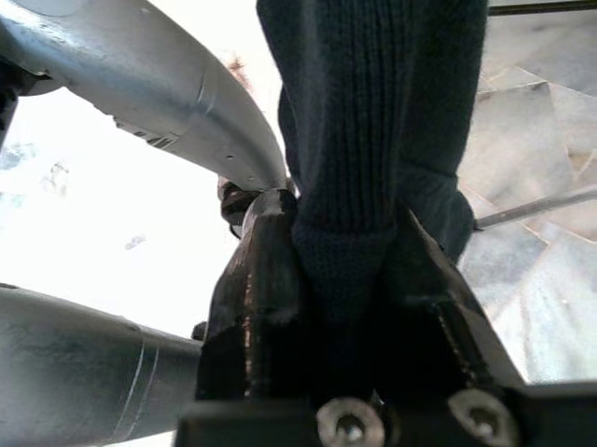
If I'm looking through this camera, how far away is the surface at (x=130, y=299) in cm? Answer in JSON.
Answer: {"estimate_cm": 86.4}
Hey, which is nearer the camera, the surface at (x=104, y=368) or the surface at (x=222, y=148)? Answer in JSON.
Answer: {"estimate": "surface at (x=104, y=368)"}
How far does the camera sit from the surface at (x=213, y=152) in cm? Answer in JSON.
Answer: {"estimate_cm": 34.6}
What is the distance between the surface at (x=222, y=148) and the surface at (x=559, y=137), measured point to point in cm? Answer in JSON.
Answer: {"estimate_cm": 81.6}
